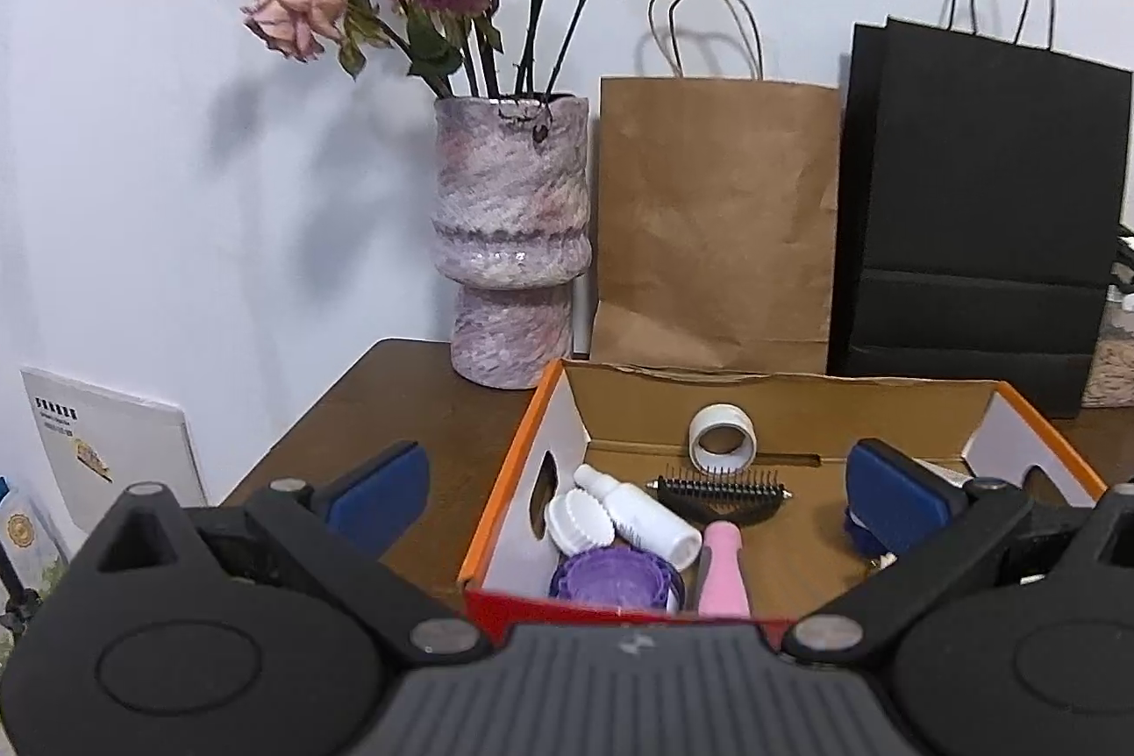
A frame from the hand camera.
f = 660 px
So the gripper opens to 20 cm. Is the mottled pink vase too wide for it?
nope
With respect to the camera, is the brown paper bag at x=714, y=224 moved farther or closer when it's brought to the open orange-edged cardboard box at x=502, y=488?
closer
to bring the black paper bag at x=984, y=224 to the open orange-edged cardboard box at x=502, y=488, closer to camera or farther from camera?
closer
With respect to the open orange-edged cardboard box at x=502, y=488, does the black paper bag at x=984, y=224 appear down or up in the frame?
up
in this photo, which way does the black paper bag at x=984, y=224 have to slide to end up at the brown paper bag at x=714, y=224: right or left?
left
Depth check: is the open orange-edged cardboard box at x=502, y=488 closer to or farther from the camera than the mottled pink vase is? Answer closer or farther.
closer
